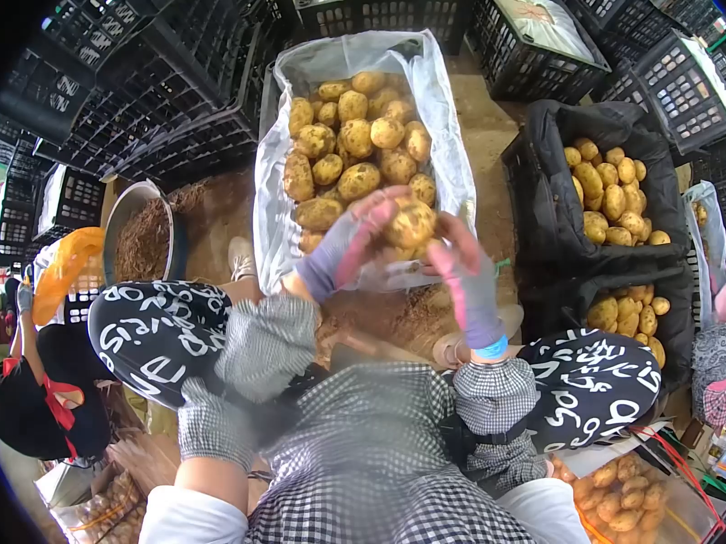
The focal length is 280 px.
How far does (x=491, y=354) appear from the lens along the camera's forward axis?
303 millimetres

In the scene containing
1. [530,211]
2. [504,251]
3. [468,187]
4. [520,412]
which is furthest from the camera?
[504,251]

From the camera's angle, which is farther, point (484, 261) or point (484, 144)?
point (484, 144)

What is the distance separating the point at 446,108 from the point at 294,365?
470 mm

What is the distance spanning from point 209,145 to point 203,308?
0.461m

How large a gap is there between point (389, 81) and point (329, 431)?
681 millimetres

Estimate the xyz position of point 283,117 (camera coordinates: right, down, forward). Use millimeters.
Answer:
(-154, -289, 453)

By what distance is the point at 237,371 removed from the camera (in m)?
0.272

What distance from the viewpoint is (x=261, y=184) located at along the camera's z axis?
0.440 metres

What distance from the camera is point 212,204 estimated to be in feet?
2.580

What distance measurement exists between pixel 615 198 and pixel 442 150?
0.467 m

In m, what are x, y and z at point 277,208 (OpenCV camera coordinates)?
(-0.155, -0.115, 0.482)

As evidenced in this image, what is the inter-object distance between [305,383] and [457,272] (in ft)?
0.872

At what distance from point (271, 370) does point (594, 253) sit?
0.554m

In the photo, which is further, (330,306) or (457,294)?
(330,306)

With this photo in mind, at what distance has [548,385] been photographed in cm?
31.2

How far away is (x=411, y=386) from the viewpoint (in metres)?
0.399

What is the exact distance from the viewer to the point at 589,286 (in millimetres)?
383

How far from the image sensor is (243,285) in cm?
60.9

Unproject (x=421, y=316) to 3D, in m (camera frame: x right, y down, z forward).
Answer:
(0.146, 0.113, 0.690)

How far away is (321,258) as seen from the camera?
0.307 meters

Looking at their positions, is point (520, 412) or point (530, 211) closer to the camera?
point (520, 412)

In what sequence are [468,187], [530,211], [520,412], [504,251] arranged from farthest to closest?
[504,251], [530,211], [468,187], [520,412]
